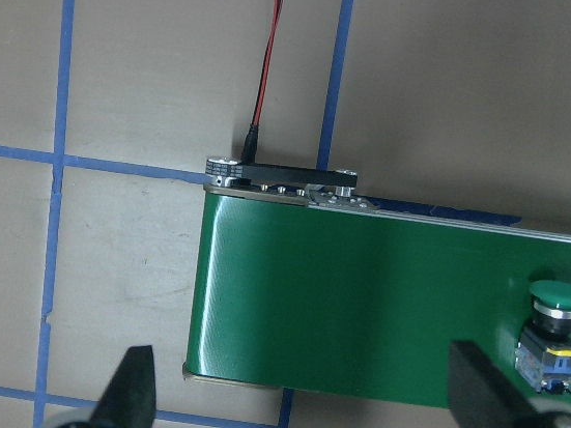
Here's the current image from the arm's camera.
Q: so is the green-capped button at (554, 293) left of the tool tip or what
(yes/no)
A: no
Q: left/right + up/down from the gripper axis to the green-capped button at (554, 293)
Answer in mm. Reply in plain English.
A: The sideways and vertical offset from the gripper's axis to the green-capped button at (554, 293) is 208 millimetres right and 50 millimetres down.
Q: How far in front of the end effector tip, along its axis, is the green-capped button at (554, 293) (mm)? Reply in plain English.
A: Moving straight along its axis, the tool tip reaches the level of the green-capped button at (554, 293) after 198 millimetres.
